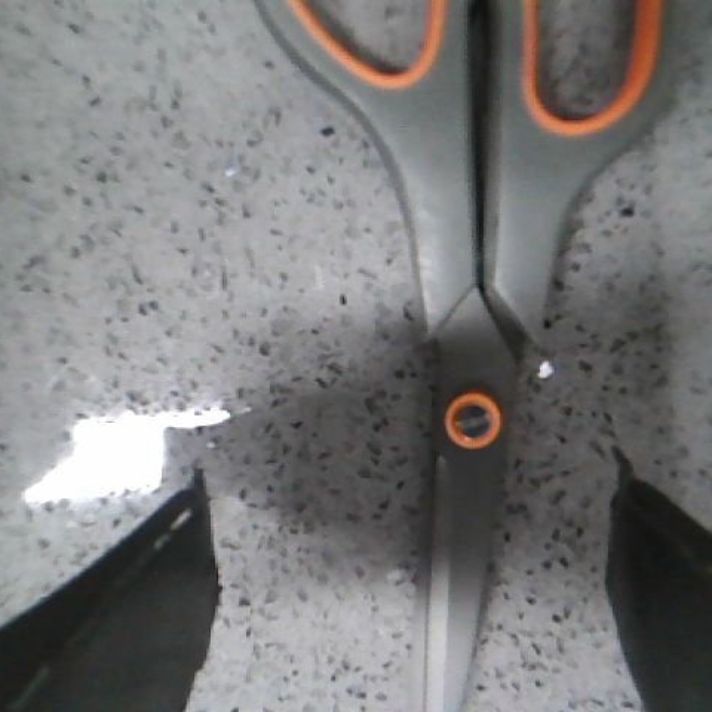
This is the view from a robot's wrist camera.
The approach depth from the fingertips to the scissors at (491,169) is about 3.7 centimetres.
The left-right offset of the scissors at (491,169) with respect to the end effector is 1.4 centimetres to the right.
